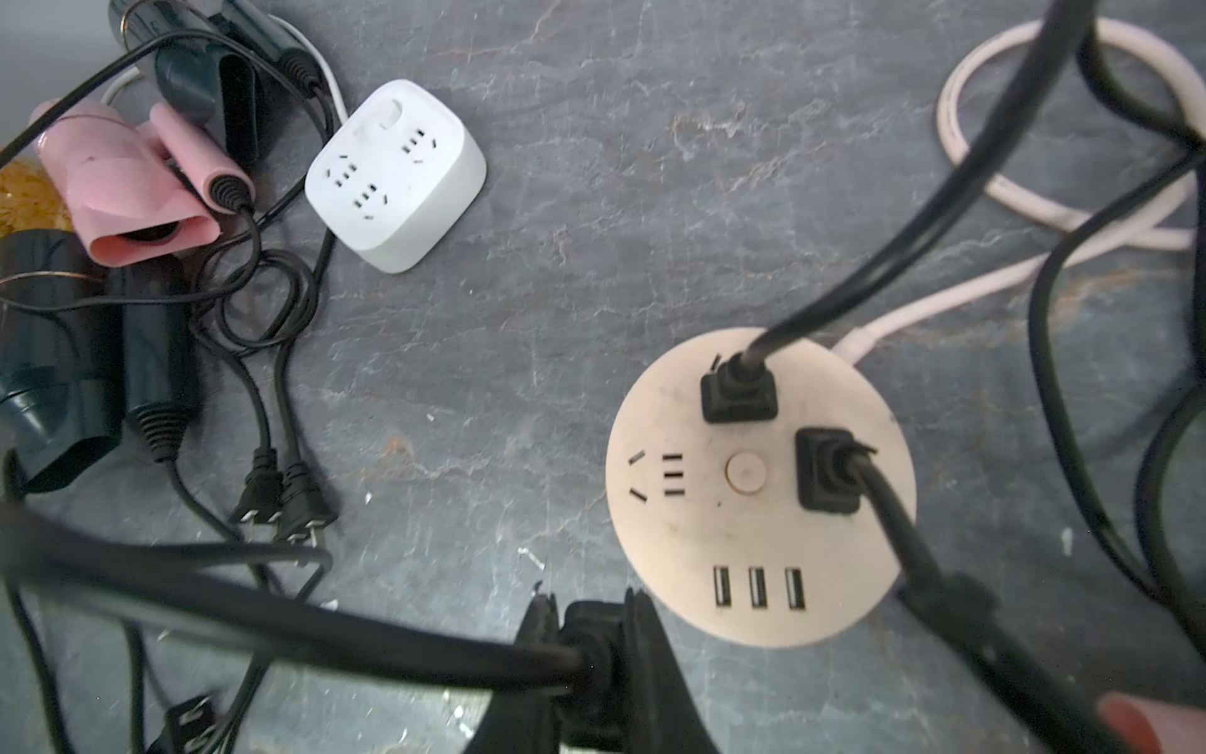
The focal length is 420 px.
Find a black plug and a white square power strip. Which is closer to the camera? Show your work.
Black plug: at (307, 514), depth ≈ 22.3 cm
White square power strip: at (396, 176), depth ≈ 24.8 cm
Compare the depths: 22.3 < 24.8
Closer to the camera: black plug
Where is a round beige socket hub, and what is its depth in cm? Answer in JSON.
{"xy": [768, 572], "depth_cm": 14.8}
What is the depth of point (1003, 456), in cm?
16.1
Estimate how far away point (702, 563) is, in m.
0.15
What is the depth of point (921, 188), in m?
0.19
